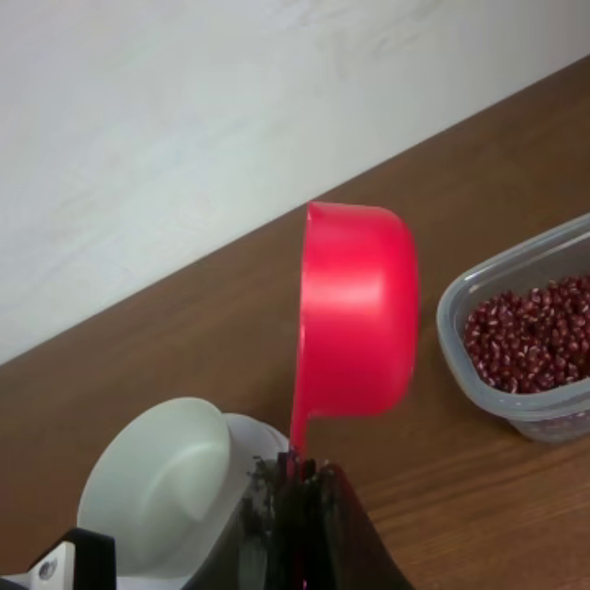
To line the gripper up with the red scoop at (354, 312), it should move 0.3 inches right and 1.2 inches up.
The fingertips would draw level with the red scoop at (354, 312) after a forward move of 0.4 inches.
